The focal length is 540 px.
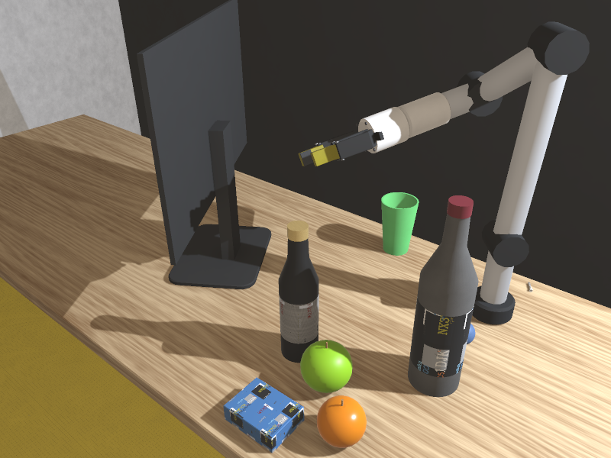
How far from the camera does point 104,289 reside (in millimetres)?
1008

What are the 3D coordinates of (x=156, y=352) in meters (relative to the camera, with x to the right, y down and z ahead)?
(-0.239, 0.198, 0.863)

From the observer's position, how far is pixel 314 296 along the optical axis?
788 mm

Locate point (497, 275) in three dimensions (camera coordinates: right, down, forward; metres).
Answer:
(0.314, 0.077, 0.879)

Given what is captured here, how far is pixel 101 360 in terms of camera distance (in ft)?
7.108

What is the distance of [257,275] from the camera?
103.9 cm

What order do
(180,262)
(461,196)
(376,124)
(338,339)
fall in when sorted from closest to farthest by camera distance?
1. (461,196)
2. (376,124)
3. (338,339)
4. (180,262)

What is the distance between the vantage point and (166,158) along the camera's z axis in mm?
753

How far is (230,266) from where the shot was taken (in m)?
1.053

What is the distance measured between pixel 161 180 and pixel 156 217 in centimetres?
52.5

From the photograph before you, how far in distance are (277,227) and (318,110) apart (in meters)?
0.443

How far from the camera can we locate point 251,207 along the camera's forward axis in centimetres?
128.6

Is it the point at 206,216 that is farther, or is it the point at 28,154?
the point at 28,154

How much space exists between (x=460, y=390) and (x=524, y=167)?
339mm

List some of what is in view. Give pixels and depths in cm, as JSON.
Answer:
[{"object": "box", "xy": [264, 414], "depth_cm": 72.0}, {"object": "bottle", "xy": [298, 295], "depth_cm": 77.4}, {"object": "monitor", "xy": [201, 149], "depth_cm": 90.6}]

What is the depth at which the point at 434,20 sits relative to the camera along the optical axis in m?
1.177

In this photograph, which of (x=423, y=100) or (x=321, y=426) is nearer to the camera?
(x=321, y=426)

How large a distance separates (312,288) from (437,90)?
68.0 centimetres
